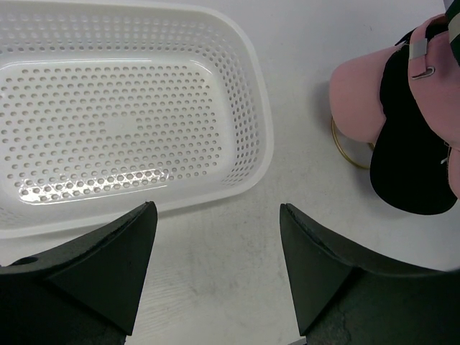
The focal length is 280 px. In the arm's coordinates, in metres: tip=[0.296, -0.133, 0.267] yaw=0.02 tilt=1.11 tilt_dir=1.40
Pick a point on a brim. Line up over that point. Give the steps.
Brim: pixel (358, 115)
Spot straight below the gripper: (161, 220)
Error right in the picture ≈ 0.262 m
Error up in the picture ≈ 0.153 m
Picture right, in the arm's axes = (cos(yaw), sin(yaw)) = (cos(0.02), sin(0.02)) = (1.000, 0.020)
Picture up, in the arm's axes = (-sin(yaw), cos(yaw)) = (-0.020, 1.000)
Move = error right × picture right + error up × picture up = 0.262 × (1.000, 0.020) + 0.153 × (-0.020, 1.000) = (0.259, 0.158) m
Target = tip + move = (0.296, -0.133) + (0.259, 0.158) = (0.555, 0.025) m
Distance to move = √(0.259² + 0.158²) = 0.303 m
Lined up before moving (within 0.02 m)? 0.303 ≥ 0.02, so no
